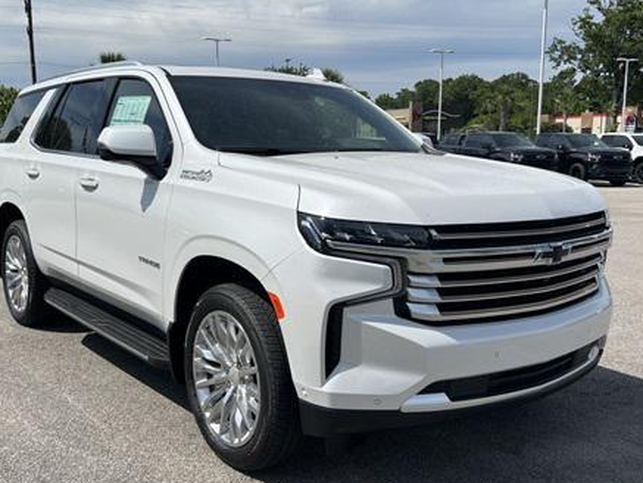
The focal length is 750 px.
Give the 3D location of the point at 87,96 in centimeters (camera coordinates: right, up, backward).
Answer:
(-159, 98, -503)

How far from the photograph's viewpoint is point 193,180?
3.66m

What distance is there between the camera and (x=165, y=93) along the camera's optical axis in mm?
4145

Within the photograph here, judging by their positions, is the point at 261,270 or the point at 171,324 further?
the point at 171,324

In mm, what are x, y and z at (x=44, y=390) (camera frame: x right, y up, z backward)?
(-1668, -900, -4462)

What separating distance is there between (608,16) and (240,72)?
5757 centimetres

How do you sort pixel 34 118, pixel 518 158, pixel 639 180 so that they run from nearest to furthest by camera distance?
pixel 34 118 < pixel 518 158 < pixel 639 180

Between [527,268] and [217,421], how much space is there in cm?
160

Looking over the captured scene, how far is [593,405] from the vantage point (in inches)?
174

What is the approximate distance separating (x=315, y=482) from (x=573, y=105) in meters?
64.1

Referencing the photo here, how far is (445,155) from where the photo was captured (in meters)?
4.58

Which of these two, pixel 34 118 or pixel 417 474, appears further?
pixel 34 118

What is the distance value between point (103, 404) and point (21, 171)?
7.41ft

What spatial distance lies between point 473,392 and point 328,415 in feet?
1.97

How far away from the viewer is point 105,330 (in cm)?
431

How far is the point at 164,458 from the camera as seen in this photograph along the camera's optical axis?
358cm

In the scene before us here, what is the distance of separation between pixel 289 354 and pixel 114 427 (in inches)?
55.6

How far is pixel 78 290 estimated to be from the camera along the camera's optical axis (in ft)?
16.3

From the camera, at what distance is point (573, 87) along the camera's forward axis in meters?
59.5

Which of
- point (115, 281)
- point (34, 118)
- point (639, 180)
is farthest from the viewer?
point (639, 180)

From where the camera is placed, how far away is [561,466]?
3.59 metres

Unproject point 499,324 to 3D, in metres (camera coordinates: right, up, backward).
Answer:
(0.74, -0.35, -3.15)
